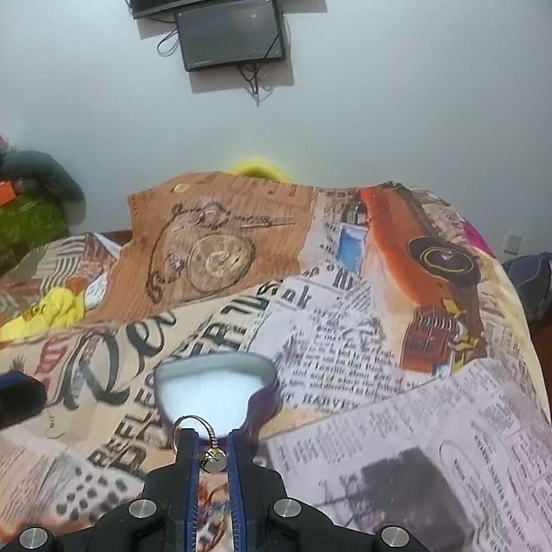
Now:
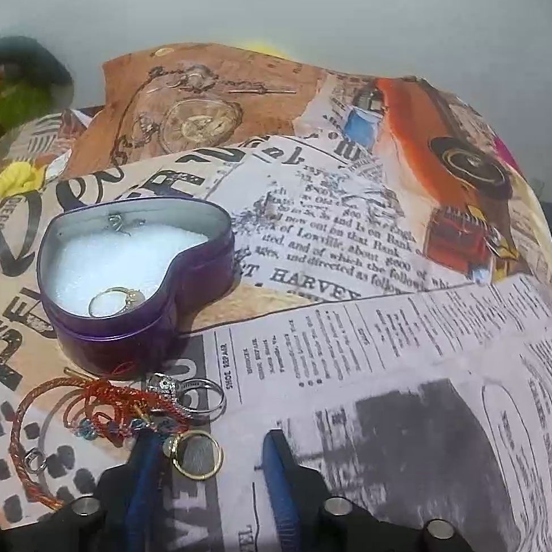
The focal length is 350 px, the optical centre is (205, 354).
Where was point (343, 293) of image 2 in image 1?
[348, 405]
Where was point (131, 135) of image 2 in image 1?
[163, 271]
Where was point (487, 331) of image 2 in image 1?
[445, 409]
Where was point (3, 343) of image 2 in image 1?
[130, 455]
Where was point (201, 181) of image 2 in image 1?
[244, 331]
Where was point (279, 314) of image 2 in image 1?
[311, 424]
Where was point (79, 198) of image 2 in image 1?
[146, 340]
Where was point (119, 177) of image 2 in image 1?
[172, 321]
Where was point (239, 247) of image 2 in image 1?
[278, 381]
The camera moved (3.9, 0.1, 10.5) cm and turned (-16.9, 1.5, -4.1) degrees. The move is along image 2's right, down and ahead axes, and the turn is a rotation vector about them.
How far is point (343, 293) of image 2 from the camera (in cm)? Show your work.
In image 1: (348, 405)
Lens distortion: too large to triangulate
Depth by eye ≈ 16.8 cm
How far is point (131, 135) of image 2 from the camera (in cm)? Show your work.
In image 1: (163, 271)
Lens distortion: too large to triangulate
Depth by eye ≈ 45.1 cm
